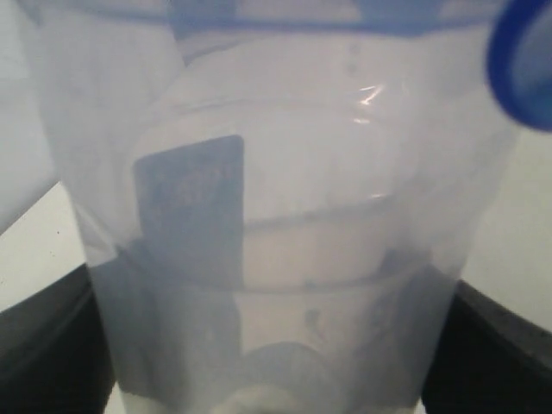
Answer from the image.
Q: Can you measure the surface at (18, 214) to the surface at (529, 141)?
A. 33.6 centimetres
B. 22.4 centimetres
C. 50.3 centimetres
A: C
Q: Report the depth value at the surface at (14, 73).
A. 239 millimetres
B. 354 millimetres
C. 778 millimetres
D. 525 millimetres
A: D
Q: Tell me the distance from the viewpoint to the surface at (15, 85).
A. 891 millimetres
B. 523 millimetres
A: B
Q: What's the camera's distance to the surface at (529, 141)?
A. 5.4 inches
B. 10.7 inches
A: B
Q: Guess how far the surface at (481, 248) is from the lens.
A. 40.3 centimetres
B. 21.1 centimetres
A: B
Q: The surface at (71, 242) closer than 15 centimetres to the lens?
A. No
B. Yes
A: A
